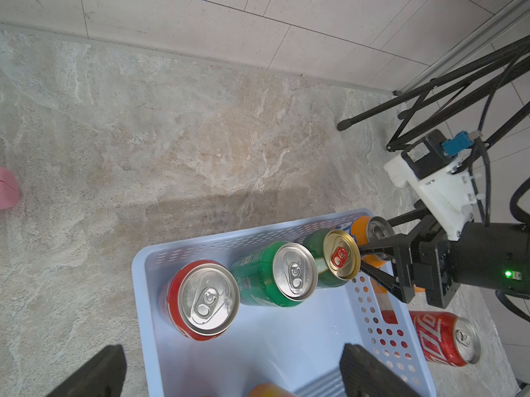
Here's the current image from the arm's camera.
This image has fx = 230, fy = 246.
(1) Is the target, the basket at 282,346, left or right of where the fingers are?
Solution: Right
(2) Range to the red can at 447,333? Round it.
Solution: 30cm
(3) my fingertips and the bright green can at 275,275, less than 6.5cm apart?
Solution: No
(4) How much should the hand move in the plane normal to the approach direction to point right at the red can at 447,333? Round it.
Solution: 27cm right; 17cm down
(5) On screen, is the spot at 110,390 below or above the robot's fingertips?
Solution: Below
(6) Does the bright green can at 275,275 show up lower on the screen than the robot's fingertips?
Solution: No
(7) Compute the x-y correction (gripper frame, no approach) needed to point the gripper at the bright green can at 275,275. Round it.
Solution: 4cm right; 6cm down
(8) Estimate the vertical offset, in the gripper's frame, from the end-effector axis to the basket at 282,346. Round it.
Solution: 20cm down
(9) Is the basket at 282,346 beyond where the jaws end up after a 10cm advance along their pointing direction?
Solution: Yes
